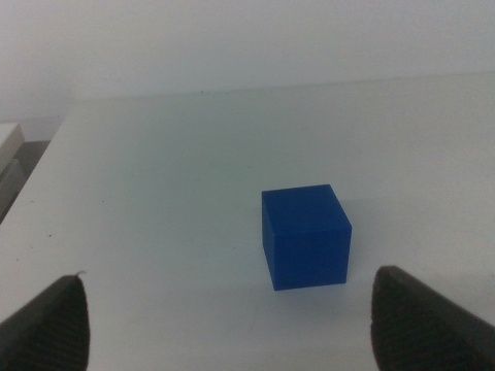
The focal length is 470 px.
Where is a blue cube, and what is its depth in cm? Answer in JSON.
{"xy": [307, 227], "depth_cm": 29.2}
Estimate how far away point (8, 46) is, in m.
0.584
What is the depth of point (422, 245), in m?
0.345
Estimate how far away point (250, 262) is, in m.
0.346
